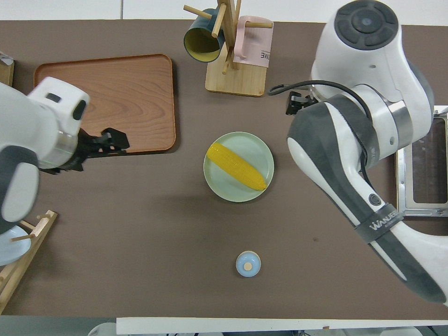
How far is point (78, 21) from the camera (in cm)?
88.6
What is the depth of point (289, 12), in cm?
89.0
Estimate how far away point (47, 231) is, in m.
0.83
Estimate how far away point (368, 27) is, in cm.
34.4
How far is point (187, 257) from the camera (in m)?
0.83
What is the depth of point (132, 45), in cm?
88.0
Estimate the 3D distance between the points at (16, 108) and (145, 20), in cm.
64.3
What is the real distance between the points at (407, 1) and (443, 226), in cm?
62.4
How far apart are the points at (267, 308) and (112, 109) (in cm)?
66.0
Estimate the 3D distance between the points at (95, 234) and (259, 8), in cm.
75.4
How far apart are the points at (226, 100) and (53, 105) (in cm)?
47.5
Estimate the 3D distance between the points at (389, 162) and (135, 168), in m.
0.67
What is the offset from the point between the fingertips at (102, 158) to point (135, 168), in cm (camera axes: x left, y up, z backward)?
1.1, -2.1, -20.1
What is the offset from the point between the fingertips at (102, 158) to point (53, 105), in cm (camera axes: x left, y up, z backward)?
-2.5, 6.9, 19.4
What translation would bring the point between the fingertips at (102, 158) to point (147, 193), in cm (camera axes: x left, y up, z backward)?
-2.2, -8.8, -20.1
